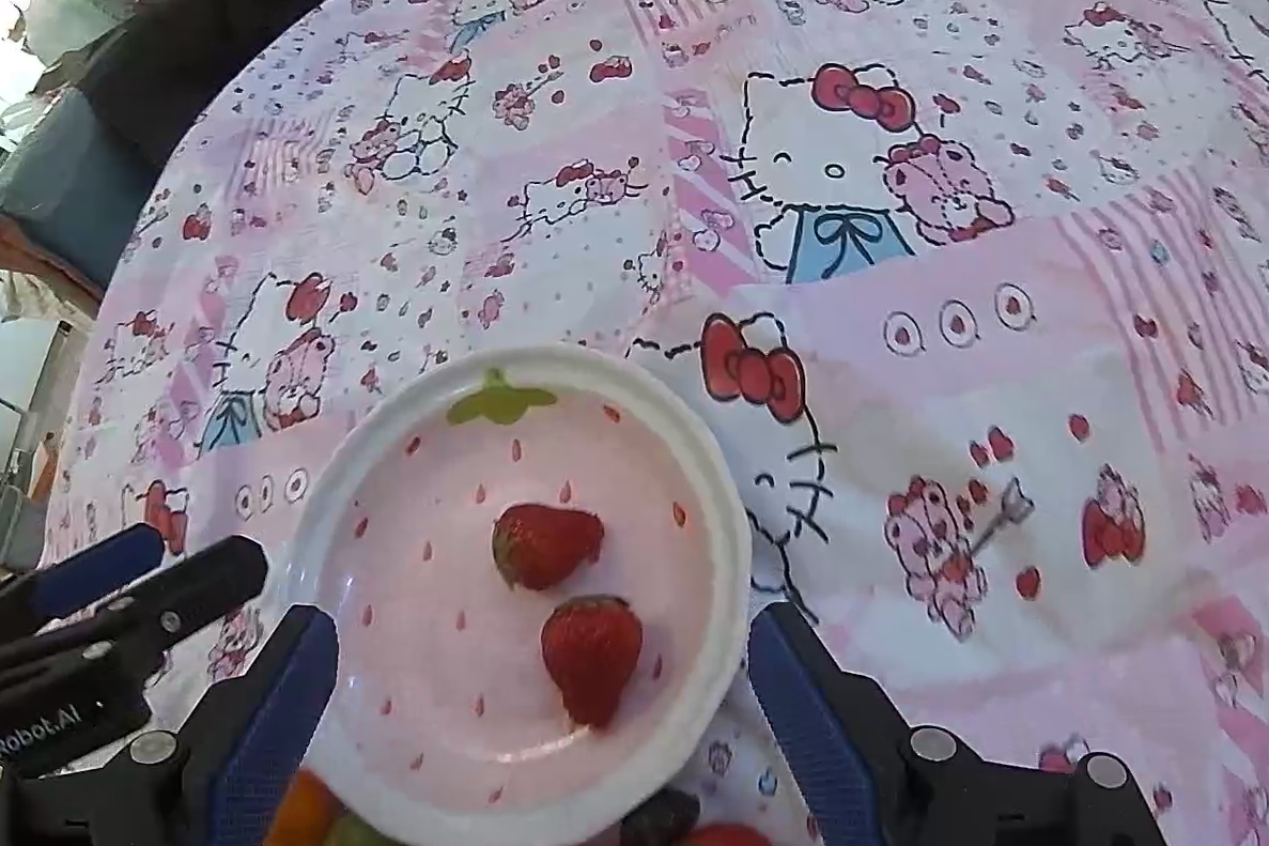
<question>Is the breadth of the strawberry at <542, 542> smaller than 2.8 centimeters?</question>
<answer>No</answer>
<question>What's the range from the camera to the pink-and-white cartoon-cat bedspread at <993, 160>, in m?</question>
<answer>Approximately 0.21 meters.</answer>
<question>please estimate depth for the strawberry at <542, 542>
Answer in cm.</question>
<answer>Roughly 23 centimeters.</answer>
